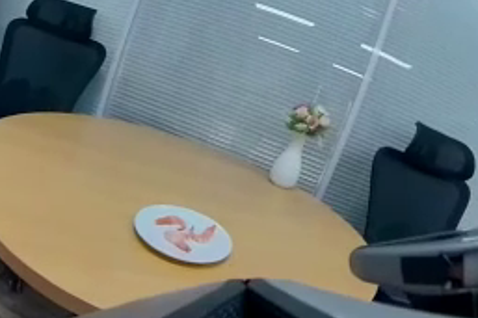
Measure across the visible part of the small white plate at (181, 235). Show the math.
True size ≈ 15.0 cm
Opposite edges: (134, 220), (230, 247)
Apparent size = √((230 - 134)² + (247 - 220)²) = 100 px
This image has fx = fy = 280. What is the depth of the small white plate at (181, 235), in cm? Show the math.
Depth = focal length · true size / apparent size = 280 · 15.0 / 100 = 42.0 cm
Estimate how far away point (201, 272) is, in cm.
33.3
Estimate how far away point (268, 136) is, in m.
1.167
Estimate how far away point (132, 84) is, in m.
1.213
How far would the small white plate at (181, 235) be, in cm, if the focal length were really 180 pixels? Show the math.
Depth = focal length · true size / apparent size = 180 · 15.0 / 100 = 27.0 cm
